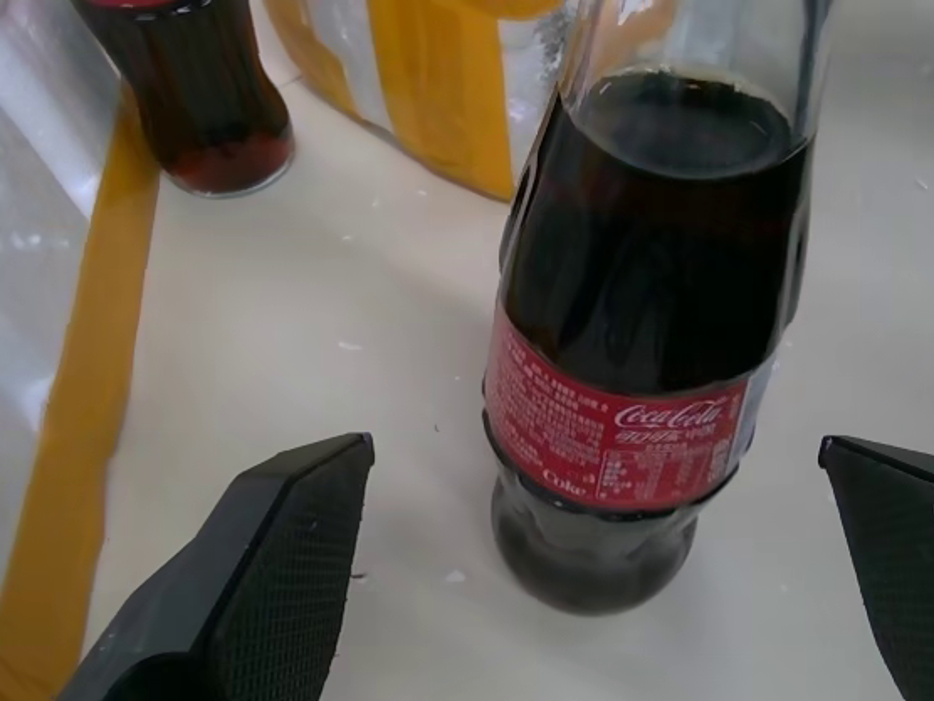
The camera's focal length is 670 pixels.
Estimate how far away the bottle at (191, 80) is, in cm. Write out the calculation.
Actual span ≈ 5.1 cm
Endpoints: (138, 109), (255, 46)
Apparent span = √((255 - 138)² + (109 - 46)²) = 133 px
Depth = focal length · actual span / apparent span = 670 · 5.1 / 133 = 25.7 cm
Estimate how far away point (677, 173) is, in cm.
8.8
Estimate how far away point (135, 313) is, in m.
0.240
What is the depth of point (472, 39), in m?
0.213
